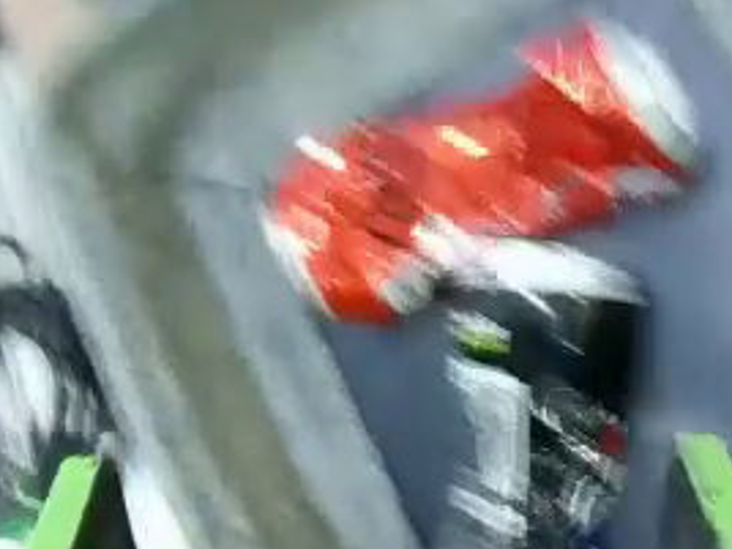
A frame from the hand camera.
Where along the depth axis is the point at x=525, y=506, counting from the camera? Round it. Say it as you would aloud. twenty-seven centimetres
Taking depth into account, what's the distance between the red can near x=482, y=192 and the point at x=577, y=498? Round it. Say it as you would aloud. nine centimetres
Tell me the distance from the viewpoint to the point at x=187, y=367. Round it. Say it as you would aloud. thirty centimetres
